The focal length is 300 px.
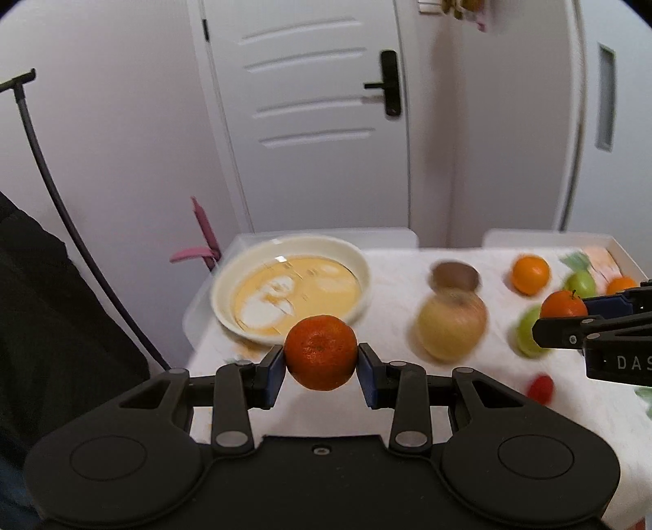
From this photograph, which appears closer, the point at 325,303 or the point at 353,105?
the point at 325,303

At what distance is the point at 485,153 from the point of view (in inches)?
29.90

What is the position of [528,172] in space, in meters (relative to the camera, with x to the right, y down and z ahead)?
(0.444, -0.236, 0.511)

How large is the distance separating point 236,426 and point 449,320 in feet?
0.76

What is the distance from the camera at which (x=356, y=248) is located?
0.40m

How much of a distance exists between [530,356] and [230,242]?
4.393 ft

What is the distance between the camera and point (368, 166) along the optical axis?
3.979ft

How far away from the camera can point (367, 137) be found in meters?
1.13

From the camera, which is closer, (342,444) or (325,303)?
(342,444)

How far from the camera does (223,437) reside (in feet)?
0.20

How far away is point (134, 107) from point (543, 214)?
1.12m

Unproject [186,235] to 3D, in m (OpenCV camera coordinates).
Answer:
(-0.506, -0.177, 1.054)

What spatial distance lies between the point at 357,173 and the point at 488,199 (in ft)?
2.00

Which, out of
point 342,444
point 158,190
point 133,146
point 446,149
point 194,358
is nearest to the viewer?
point 342,444

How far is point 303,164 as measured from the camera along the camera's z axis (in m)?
1.25

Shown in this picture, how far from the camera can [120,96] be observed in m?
0.62

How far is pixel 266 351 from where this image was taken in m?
0.32
